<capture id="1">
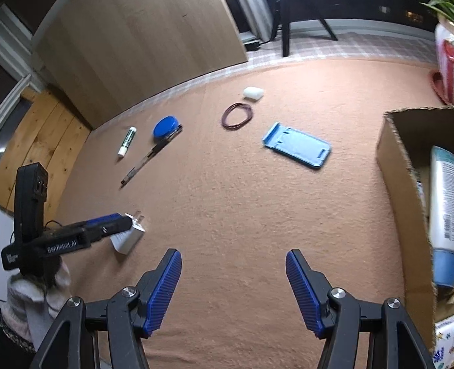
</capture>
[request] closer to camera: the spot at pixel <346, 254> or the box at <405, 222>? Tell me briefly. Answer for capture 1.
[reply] The box at <405, 222> is nearer.
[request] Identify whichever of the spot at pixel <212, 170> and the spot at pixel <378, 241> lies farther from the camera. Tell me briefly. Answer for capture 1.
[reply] It would be the spot at pixel <212, 170>.
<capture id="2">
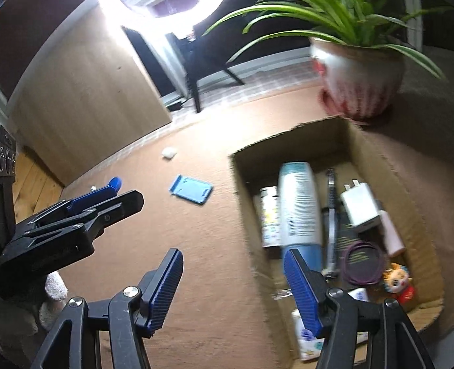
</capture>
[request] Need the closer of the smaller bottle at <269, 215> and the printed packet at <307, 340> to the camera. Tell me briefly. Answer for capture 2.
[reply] The printed packet is nearer.
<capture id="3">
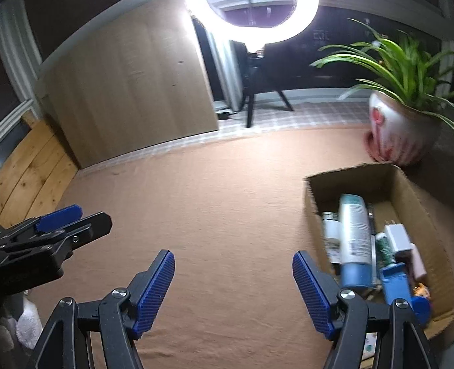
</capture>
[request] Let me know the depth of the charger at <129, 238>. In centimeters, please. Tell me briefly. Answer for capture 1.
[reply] The depth is 24.6cm.
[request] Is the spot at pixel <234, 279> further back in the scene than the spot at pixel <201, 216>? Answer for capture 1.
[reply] no
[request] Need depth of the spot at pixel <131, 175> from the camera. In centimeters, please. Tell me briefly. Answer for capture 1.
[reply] Around 32.9cm.
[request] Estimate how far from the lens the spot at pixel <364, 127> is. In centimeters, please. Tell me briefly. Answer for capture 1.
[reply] 20.1cm, roughly.
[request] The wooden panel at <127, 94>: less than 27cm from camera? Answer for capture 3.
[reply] no
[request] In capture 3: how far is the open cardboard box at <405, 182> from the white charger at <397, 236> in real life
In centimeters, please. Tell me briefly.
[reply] Looks like 8.7cm.
